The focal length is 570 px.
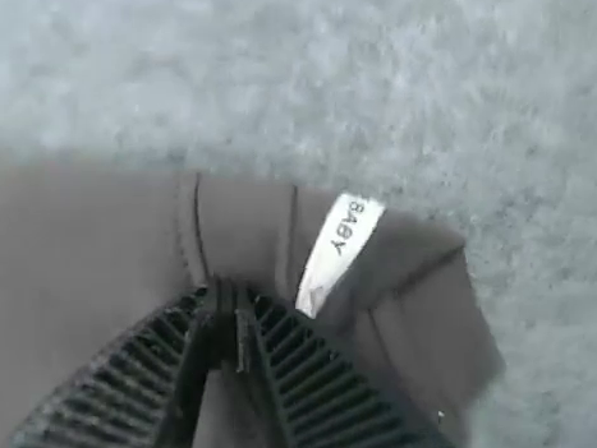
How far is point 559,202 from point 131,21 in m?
0.116

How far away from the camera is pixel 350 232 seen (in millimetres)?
135

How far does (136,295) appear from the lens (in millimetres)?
139

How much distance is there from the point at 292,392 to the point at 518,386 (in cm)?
7.8

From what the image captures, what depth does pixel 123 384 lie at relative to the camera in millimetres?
96

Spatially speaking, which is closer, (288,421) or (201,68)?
(288,421)

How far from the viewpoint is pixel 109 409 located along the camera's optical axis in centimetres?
9.0

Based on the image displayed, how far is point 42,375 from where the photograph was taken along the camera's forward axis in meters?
0.141

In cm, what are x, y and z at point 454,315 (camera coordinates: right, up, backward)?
(3.8, -2.2, -14.1)

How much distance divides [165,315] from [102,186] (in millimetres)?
41

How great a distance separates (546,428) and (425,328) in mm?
43

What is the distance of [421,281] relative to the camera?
5.50 inches

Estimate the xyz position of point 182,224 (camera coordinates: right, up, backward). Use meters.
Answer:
(-0.028, 0.000, -0.137)

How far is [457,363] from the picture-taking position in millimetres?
142

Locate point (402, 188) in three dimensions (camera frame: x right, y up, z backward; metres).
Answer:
(0.026, 0.009, -0.147)

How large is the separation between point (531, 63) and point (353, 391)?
9.9cm

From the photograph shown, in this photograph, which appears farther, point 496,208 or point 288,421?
point 496,208

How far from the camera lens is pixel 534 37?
5.79 inches

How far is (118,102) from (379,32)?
67 millimetres

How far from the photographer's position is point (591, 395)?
0.149 meters
